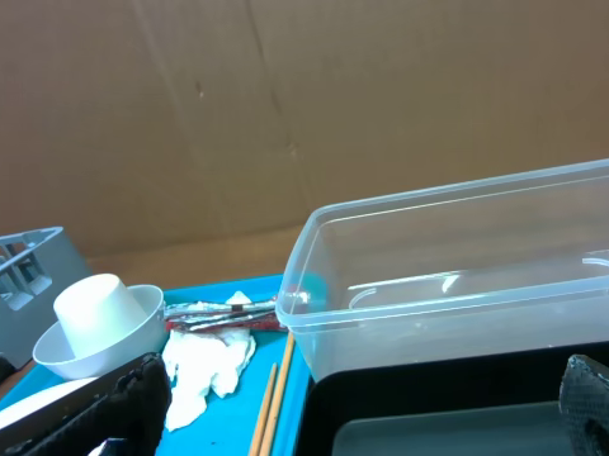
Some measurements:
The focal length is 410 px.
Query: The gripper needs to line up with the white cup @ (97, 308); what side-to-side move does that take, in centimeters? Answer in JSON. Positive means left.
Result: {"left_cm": 24.5}
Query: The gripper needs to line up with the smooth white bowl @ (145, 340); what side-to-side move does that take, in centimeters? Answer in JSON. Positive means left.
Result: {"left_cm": 20.9}
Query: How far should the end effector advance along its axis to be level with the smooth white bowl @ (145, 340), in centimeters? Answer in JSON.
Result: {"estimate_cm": 23.6}
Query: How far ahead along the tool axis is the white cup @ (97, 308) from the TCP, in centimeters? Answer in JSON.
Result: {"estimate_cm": 23.5}
